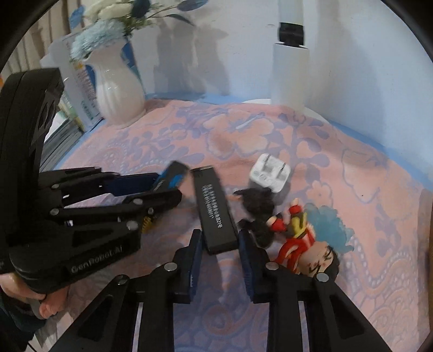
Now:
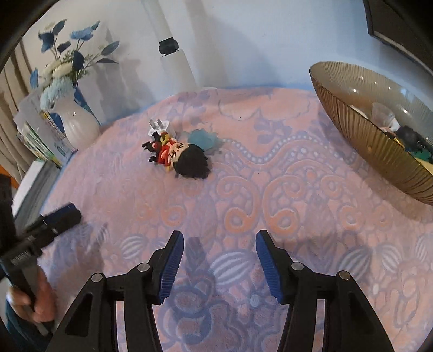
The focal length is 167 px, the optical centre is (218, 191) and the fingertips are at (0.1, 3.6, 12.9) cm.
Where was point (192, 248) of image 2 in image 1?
out of view
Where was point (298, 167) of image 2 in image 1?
[394, 298]
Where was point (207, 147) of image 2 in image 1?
[337, 249]
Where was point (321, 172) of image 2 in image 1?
[403, 305]
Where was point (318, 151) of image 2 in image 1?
[410, 279]
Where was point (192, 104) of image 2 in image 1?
[305, 138]
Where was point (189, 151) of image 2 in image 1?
[329, 267]
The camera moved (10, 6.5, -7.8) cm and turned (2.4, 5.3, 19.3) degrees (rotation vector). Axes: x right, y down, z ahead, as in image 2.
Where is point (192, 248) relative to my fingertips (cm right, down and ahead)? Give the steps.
Same point in image 1: out of view, so can't triangulate
Depth ≈ 12.8 cm
Right of the camera ≈ -2.1 cm
Down from the camera ≈ 4.6 cm
Offset = (right, down, depth) − fingertips = (-2.1, 4.6, 12.8) − (0.1, 3.6, 12.9) = (-2.2, 1.0, -0.1) cm
If I closed now, would that point be between the fingertips? maybe
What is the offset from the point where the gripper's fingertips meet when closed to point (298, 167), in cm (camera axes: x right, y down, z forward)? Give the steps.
Same point in image 1: (394, 298)
Lens distortion: too large to triangulate
Depth ≈ 14.7 cm
Right of the camera ≈ 7.8 cm
Down from the camera ≈ -2.3 cm
Offset = (right, down, depth) − fingertips = (7.8, -2.3, 14.7) − (0.1, 3.6, 12.9) = (7.7, -5.9, 1.8) cm
If I closed now, would that point be between the fingertips? no
